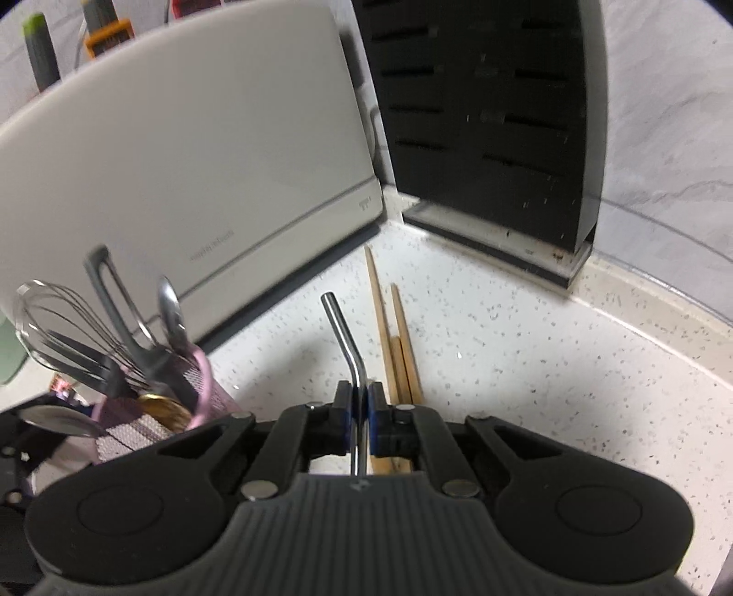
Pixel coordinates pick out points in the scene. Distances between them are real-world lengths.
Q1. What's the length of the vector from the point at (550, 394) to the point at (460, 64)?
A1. ~0.220 m.

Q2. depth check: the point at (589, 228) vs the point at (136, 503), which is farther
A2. The point at (589, 228).

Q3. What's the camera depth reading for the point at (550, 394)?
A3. ~0.203 m.

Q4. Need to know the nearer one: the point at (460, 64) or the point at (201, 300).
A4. The point at (460, 64).

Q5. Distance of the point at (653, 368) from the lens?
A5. ~0.183 m.

